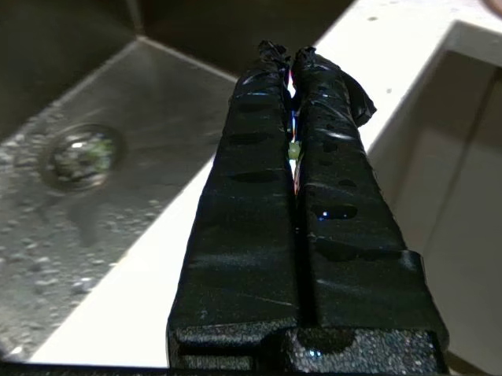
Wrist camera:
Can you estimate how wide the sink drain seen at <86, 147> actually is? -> 0.106 metres
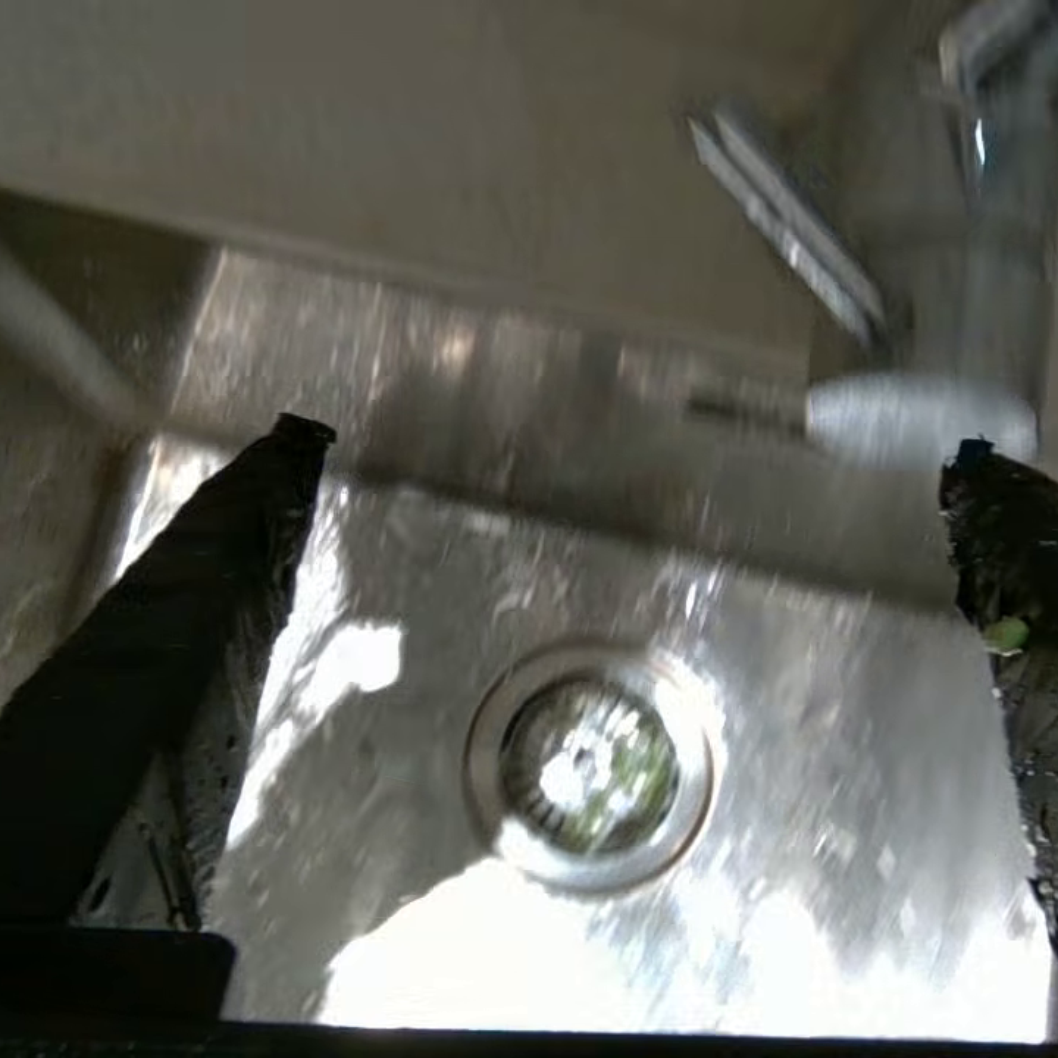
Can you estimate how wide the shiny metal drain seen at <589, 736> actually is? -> 0.113 metres
